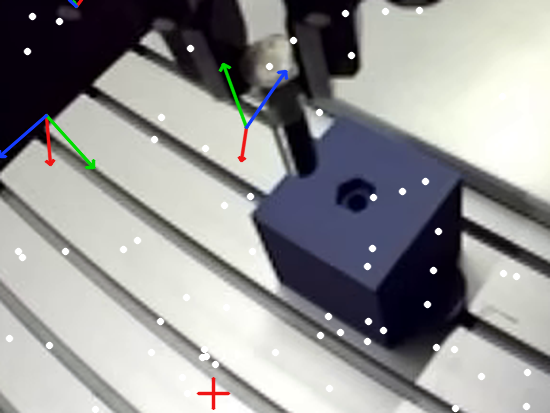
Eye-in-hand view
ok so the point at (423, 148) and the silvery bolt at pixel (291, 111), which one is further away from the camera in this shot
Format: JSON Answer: {"answer": "point at (423, 148)"}
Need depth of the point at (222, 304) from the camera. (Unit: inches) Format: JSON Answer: {"answer_in": 16.2}
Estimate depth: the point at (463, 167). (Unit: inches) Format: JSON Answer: {"answer_in": 16.7}
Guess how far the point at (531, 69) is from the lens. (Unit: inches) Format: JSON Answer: {"answer_in": 17.6}
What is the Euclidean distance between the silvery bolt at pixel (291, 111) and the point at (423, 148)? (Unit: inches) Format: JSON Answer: {"answer_in": 10.6}
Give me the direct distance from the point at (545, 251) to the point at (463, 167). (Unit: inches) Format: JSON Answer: {"answer_in": 2.8}
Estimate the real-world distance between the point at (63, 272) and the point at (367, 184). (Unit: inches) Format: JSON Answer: {"answer_in": 8.1}
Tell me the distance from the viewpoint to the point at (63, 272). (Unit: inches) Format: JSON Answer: {"answer_in": 17.5}
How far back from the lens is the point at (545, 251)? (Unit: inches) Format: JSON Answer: {"answer_in": 15.4}
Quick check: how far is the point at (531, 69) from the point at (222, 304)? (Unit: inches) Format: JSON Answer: {"answer_in": 9.6}
